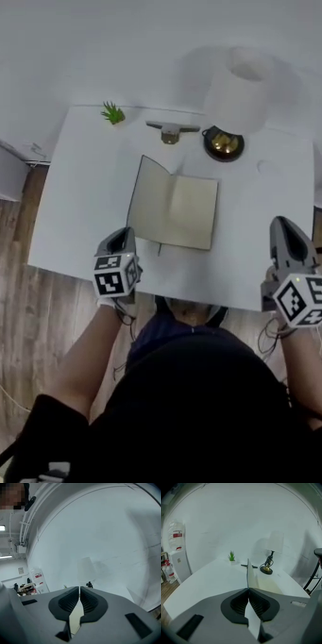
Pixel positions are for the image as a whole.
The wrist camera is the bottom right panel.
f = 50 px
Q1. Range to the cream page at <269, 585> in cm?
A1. 27.3

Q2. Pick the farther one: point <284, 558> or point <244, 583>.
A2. point <284, 558>

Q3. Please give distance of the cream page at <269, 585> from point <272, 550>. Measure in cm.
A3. 26.0

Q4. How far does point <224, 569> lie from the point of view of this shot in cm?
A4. 39.7

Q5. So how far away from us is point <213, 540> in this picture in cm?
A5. 50.2

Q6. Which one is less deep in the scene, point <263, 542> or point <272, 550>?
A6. point <272, 550>

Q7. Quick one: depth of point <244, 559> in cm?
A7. 53.6

